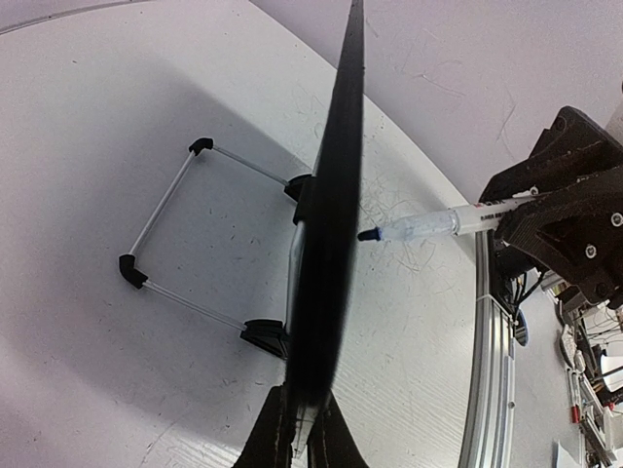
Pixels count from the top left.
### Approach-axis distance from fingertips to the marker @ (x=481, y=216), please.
The marker @ (x=481, y=216) is 3.9 cm ahead.

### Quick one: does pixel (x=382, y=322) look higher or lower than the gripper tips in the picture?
In the picture, pixel (x=382, y=322) appears higher than the gripper tips.

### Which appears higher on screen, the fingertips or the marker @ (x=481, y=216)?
The marker @ (x=481, y=216) is higher in the frame.

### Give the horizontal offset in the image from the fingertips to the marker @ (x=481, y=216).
6.5 cm right, roughly.

